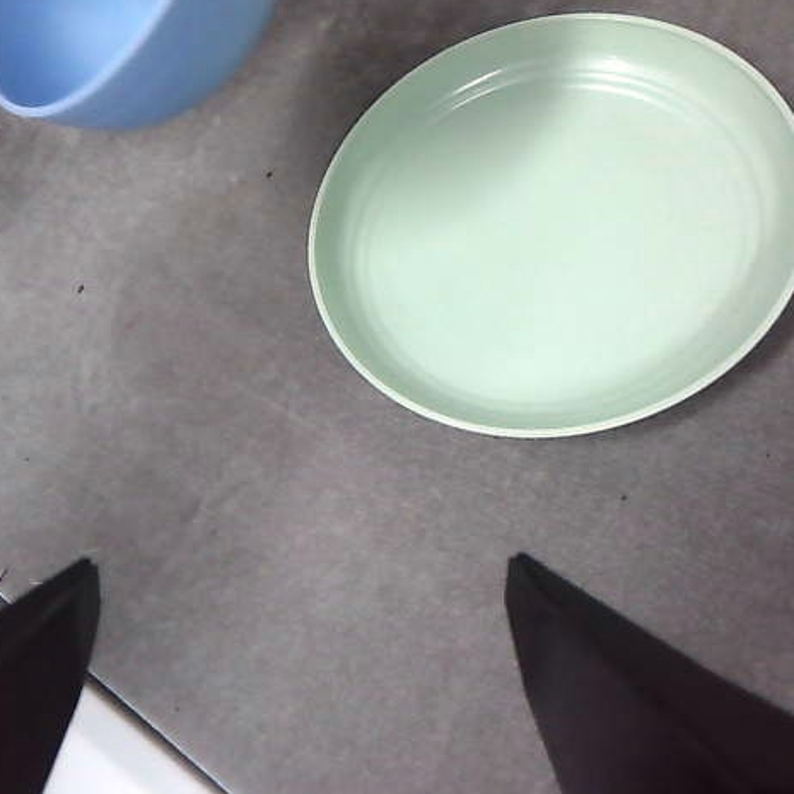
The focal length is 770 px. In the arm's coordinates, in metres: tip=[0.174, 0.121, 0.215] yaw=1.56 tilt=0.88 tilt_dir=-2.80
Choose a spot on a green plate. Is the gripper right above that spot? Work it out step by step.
Green plate: at (566, 221)
Going straight down, the gripper lands at: (501, 687)
Error right in the picture ≈ 0.048 m
Error up in the picture ≈ 0.194 m
Picture right, in the arm's axes = (cos(yaw), sin(yaw)) = (cos(1.56), sin(1.56)) = (0.011, 1.000)
Picture up, in the arm's axes = (-sin(yaw), cos(yaw)) = (-1.000, 0.011)
Move = error right × picture right + error up × picture up = 0.048 × (0.011, 1.000) + 0.194 × (-1.000, 0.011) = (-0.193, 0.050) m
Goal = tip + move = (0.174, 0.121) + (-0.193, 0.050) = (-0.019, 0.171) m
Length of the move = √((-0.193)² + 0.050²) = 0.199 m
Lined up (within 0.02 m)? 0.199 ≥ 0.02, so no
